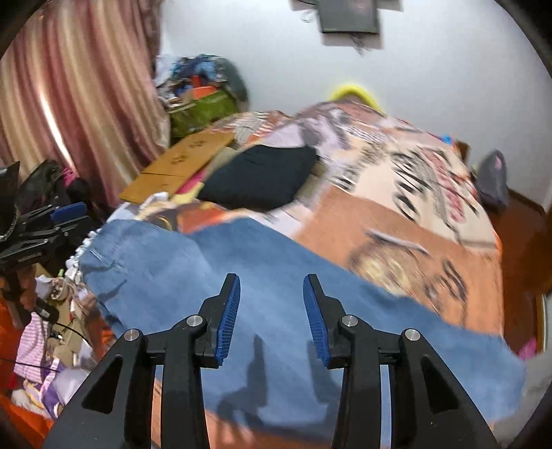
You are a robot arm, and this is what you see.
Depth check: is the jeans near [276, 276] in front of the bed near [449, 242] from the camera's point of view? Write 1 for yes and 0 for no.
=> 1
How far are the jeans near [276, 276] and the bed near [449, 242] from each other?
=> approx. 12.7 in
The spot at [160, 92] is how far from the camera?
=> approx. 55.9 in
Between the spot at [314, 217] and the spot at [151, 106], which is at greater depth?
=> the spot at [151, 106]
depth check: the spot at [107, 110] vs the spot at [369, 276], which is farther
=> the spot at [107, 110]
